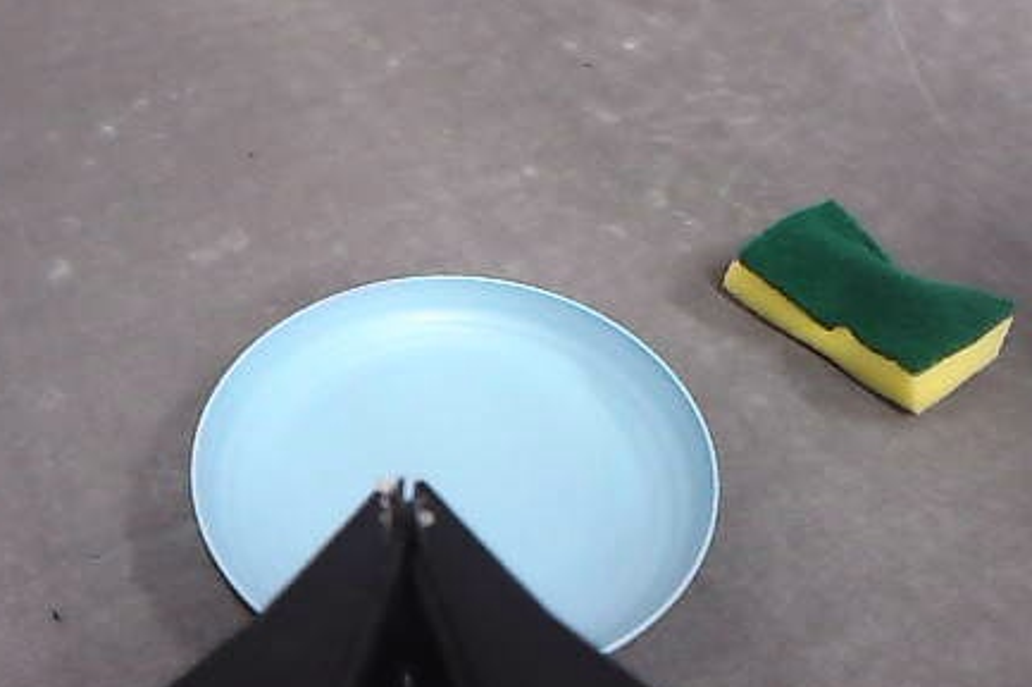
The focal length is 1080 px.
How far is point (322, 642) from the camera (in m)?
0.091
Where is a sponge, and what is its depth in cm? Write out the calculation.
Pixel: (914, 335)
Endpoints: (834, 361), (892, 259)
Size in pixels = sqrt((892 - 834)^2 + (361 - 259)^2) = 117 px
Physical size ≈ 5.2 cm
Depth = focal length * physical size / size in pixels = 1080 * 5.2 / 117 = 48.0 cm
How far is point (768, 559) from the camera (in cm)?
40.7
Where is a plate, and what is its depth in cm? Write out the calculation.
Pixel: (494, 392)
Endpoints: (201, 422), (717, 485)
Size in pixels = sqrt((717 - 201)^2 + (485 - 422)^2) = 520 px
Physical size ≈ 20.0 cm
Depth = focal length * physical size / size in pixels = 1080 * 20.0 / 520 = 41.5 cm
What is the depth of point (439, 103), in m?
0.643
